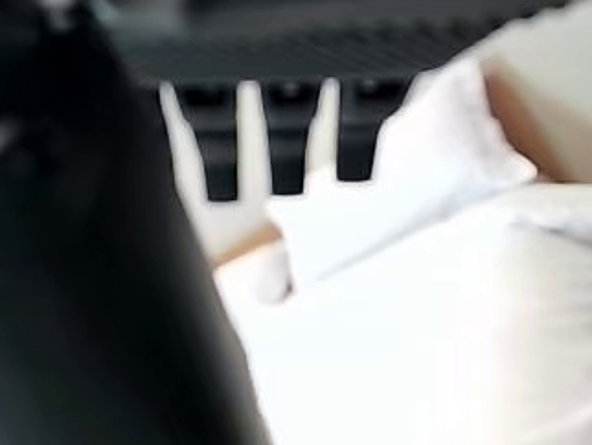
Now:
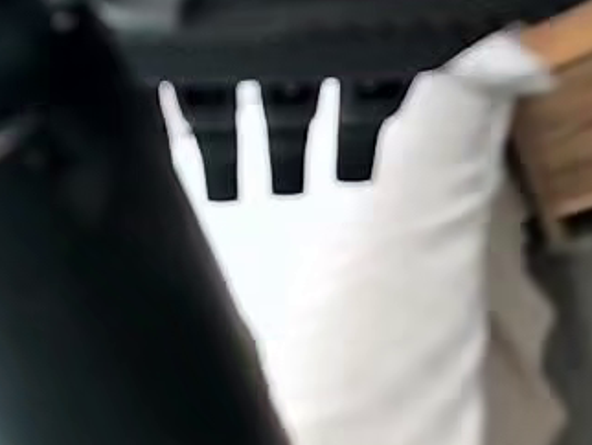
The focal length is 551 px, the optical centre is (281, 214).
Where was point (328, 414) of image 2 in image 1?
out of view
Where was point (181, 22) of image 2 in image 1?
on the gripper
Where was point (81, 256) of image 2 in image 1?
on the gripper
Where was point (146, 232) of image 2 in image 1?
on the gripper
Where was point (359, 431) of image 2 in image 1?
out of view
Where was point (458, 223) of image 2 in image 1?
out of view
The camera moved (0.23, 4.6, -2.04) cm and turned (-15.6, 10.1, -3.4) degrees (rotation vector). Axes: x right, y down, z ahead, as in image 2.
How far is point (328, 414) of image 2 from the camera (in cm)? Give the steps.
In image 1: out of view, so can't triangulate
Depth ~ 34.1 cm
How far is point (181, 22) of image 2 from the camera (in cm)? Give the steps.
In image 1: it moves with the camera, so can't triangulate
Depth ~ 6.2 cm
